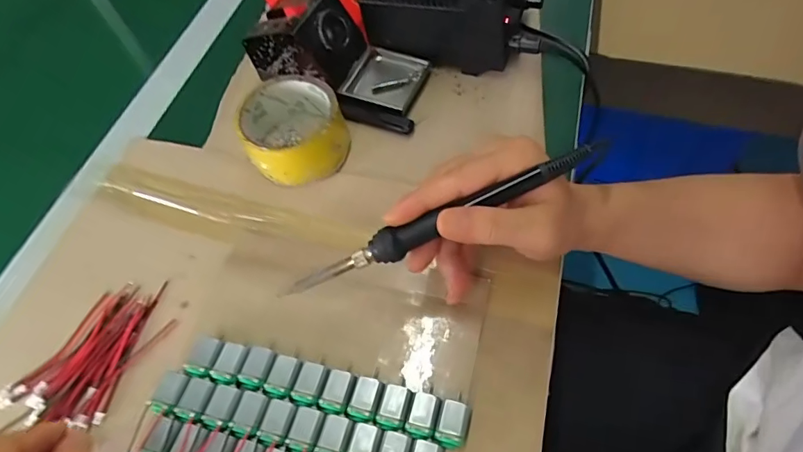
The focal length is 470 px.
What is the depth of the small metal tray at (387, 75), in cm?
46.2
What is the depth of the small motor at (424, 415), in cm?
30.6
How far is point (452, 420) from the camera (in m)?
0.296
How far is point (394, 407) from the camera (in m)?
0.303
